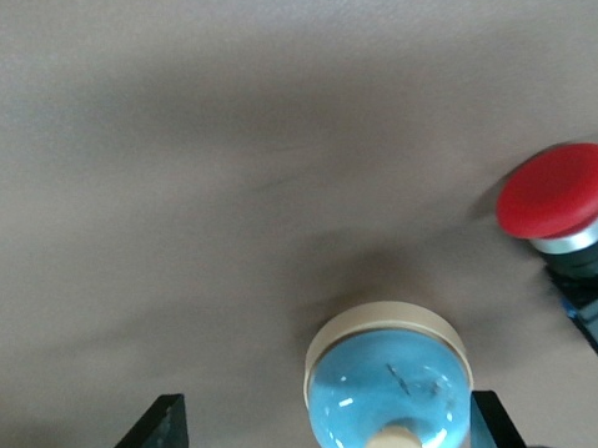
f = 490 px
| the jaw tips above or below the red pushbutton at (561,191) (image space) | below |
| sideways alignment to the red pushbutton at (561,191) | 6.8 cm right |
